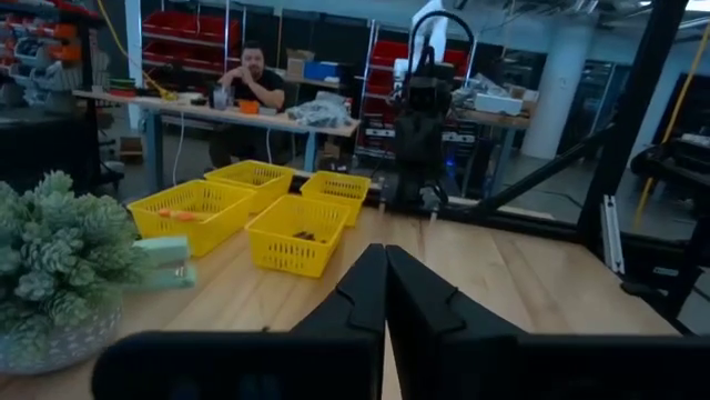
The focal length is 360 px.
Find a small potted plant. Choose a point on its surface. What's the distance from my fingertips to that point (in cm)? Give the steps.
Where the fingertips would meet: at (390, 266), depth ≈ 11.0 cm
Small potted plant: at (70, 256), depth ≈ 24.4 cm
Ahead = object depth − fingertip depth = 24.4 − 11.0 = 13.4 cm
Right of the fingertips ≈ -20.7 cm
Down from the fingertips ≈ 1.7 cm
Straight-line distance = √(ahead² + right² + down²) = √(13.4² + (-20.7)² + 1.7²) = 24.7 cm
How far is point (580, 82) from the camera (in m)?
4.365
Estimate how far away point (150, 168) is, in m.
2.738
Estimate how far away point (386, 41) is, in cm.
376.6
